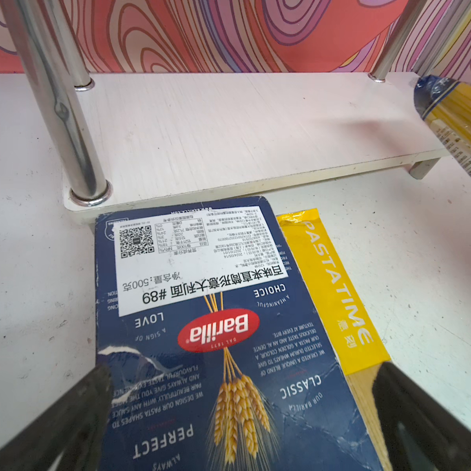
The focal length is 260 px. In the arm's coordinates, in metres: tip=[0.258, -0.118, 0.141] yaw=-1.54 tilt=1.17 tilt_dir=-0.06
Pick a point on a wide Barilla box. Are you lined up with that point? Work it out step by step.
Wide Barilla box: at (232, 395)
Spot straight below the gripper: (219, 407)
Gap right in the image: about 0.006 m
Gap up in the image: about 0.006 m
Image right, in the arm's axes = (cos(yaw), sin(yaw)) = (cos(-1.54), sin(-1.54)) = (0.031, -1.000)
Image up, in the arm's axes = (-sin(yaw), cos(yaw)) = (1.000, 0.031)
Move = gap right * image right + gap up * image up = 0.006 * (0.031, -1.000) + 0.006 * (1.000, 0.031) = (0.006, -0.006) m
New position = tip + move = (0.258, -0.118) + (0.006, -0.006) = (0.264, -0.124) m
Distance to move = sqrt(0.006^2 + (-0.006)^2) = 0.008 m
Lined up (within 0.02 m)? 0.008 < 0.02, so yes
